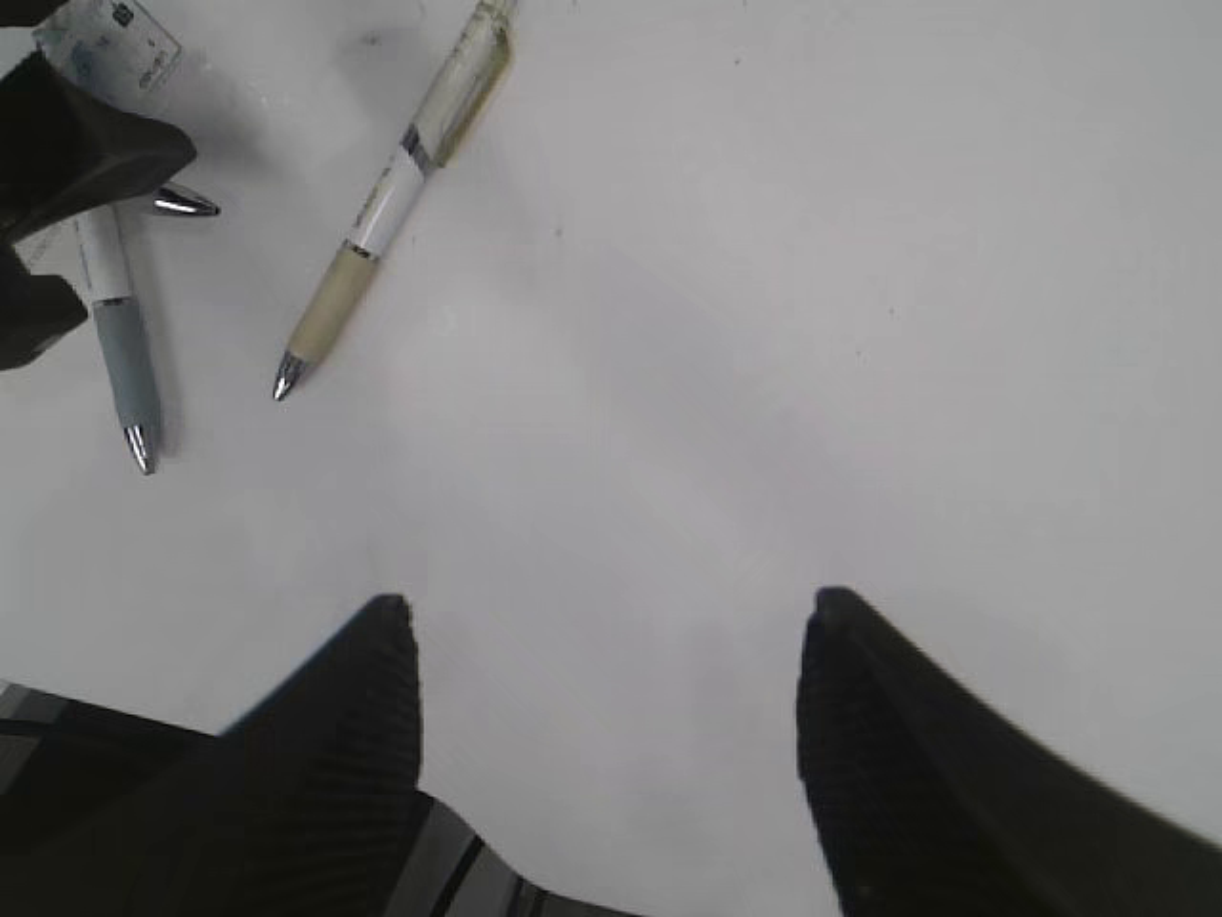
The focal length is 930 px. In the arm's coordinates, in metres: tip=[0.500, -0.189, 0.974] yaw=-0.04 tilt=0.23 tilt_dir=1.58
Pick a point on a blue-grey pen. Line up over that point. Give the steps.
Blue-grey pen: pixel (117, 310)
Where the gripper would land: (600, 390)
Error right in the image ≈ -0.150 m
Error up in the image ≈ 0.026 m
Image right, in the arm's axes = (cos(yaw), sin(yaw)) = (cos(-0.04), sin(-0.04)) = (0.999, -0.040)
Image up, in the arm's axes = (-sin(yaw), cos(yaw)) = (0.040, 0.999)
Move = error right * image right + error up * image up = -0.150 * (0.999, -0.040) + 0.026 * (0.040, 0.999) = (-0.149, 0.032) m
Goal = tip + move = (0.500, -0.189) + (-0.149, 0.032) = (0.351, -0.157) m
Distance to move = sqrt((-0.149)^2 + 0.032^2) = 0.152 m
Lined up before moving (within 0.02 m)? 0.152 >= 0.02, so no
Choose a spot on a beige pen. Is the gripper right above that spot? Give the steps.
Beige pen: pixel (478, 62)
Where the gripper would land: (600, 390)
Error right in the image ≈ -0.037 m
Error up in the image ≈ 0.101 m
Image right, in the arm's axes = (cos(yaw), sin(yaw)) = (cos(-0.04), sin(-0.04)) = (0.999, -0.040)
Image up, in the arm's axes = (-sin(yaw), cos(yaw)) = (0.040, 0.999)
Move = error right * image right + error up * image up = -0.037 * (0.999, -0.040) + 0.101 * (0.040, 0.999) = (-0.033, 0.102) m
Goal = tip + move = (0.500, -0.189) + (-0.033, 0.102) = (0.467, -0.087) m
Distance to move = sqrt((-0.033)^2 + 0.102^2) = 0.107 m
Lined up (within 0.02 m)? 0.107 >= 0.02, so no
